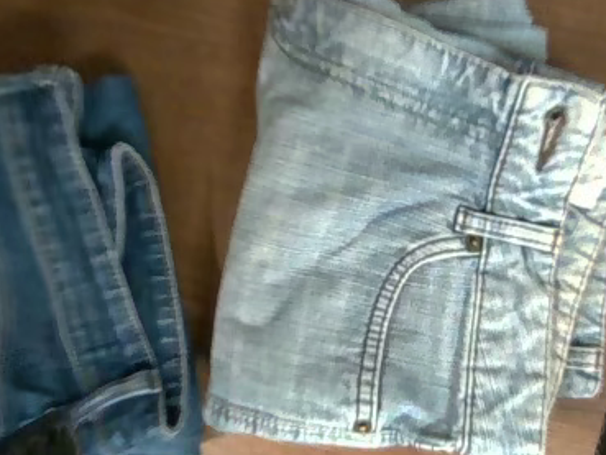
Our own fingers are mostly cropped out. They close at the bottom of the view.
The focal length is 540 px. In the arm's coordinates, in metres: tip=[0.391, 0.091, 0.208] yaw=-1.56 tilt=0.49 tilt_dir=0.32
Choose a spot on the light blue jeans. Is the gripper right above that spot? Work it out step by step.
Light blue jeans: at (413, 304)
Where the gripper would land: (397, 318)
Gap right in the picture: about 0.008 m
Gap up in the picture: about 0.007 m
Picture right, in the arm's axes = (cos(yaw), sin(yaw)) = (cos(-1.56), sin(-1.56)) = (0.011, -1.000)
Picture up, in the arm's axes = (-sin(yaw), cos(yaw)) = (1.000, 0.011)
Move = gap right * picture right + gap up * picture up = 0.008 * (0.011, -1.000) + 0.007 * (1.000, 0.011) = (0.007, -0.008) m
New position = tip + move = (0.391, 0.091) + (0.007, -0.008) = (0.398, 0.083) m
Length of the move = sqrt(0.007^2 + (-0.008)^2) = 0.011 m
Lined up (within 0.02 m)? 0.011 < 0.02, so yes
